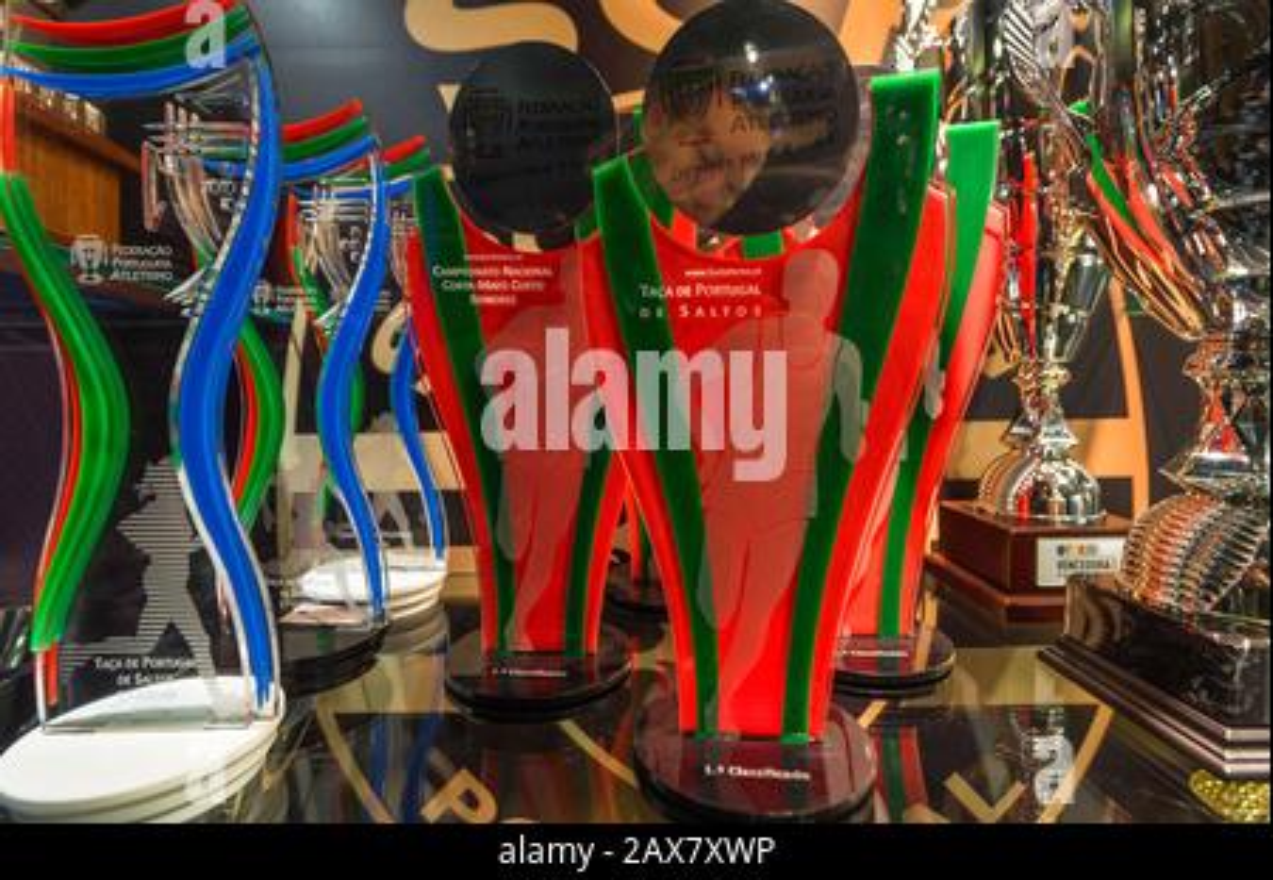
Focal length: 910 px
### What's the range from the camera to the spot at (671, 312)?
I'd estimate 30.3 cm.

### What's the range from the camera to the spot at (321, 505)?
I'd estimate 51.7 cm.

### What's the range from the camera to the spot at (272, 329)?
I'd estimate 48.4 cm.

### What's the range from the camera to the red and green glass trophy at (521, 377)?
I'd estimate 40.1 cm.

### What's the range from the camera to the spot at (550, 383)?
I'd estimate 40.2 cm.

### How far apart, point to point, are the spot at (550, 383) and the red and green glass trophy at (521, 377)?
Best guess: 1.3 cm.

